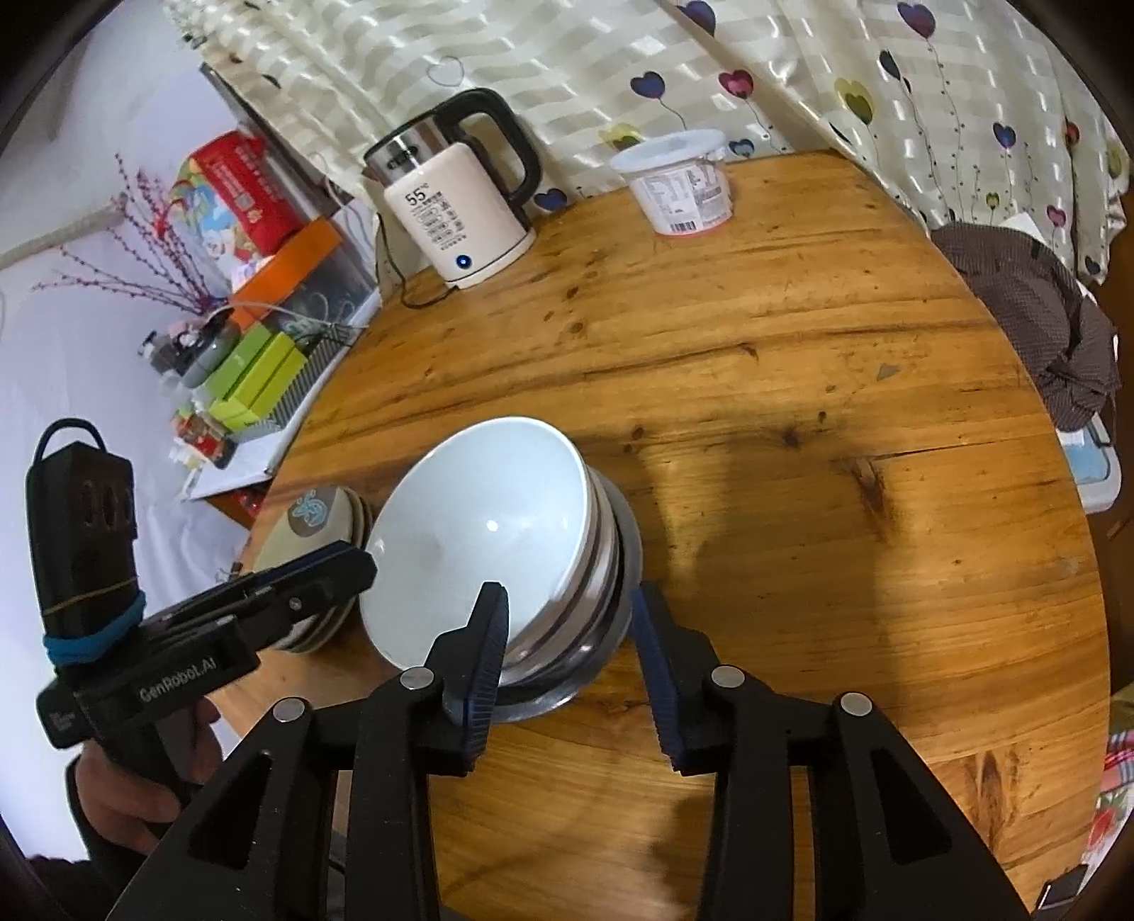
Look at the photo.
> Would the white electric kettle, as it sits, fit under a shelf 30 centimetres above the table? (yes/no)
Yes
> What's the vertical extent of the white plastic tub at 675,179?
9.1 centimetres
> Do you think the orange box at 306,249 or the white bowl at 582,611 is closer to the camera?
The white bowl
